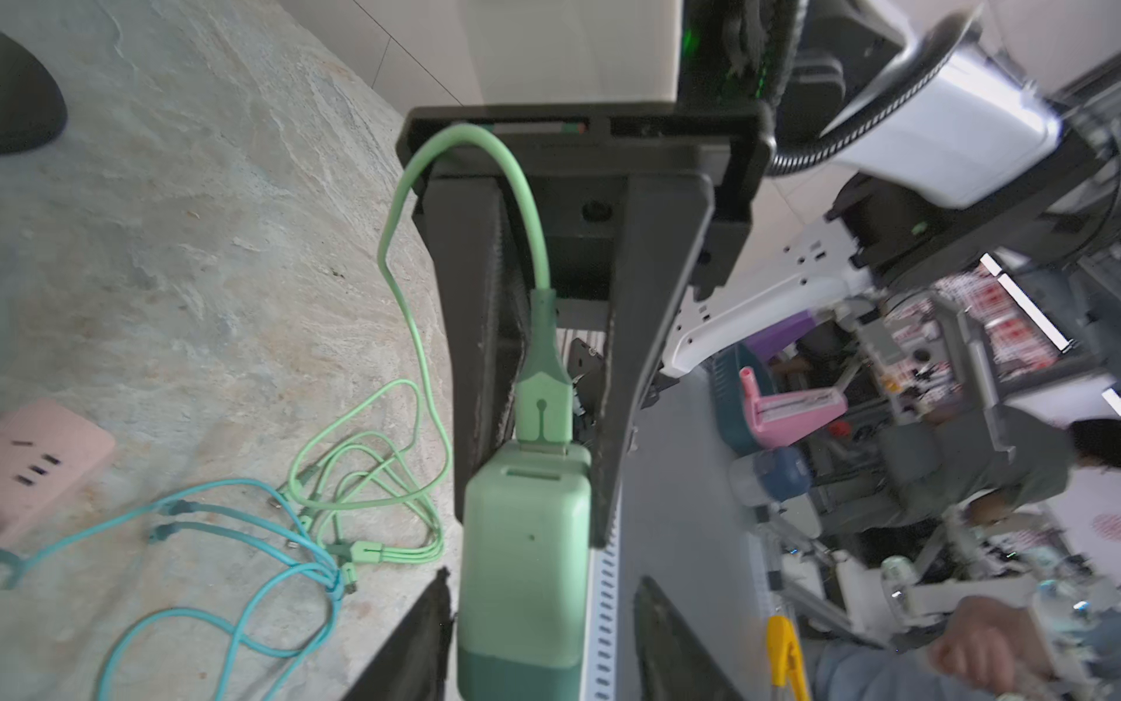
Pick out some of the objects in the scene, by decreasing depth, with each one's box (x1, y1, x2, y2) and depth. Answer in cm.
pink plastic object: [740, 367, 847, 449], 72.1 cm
yellow tool: [767, 615, 811, 701], 55.6 cm

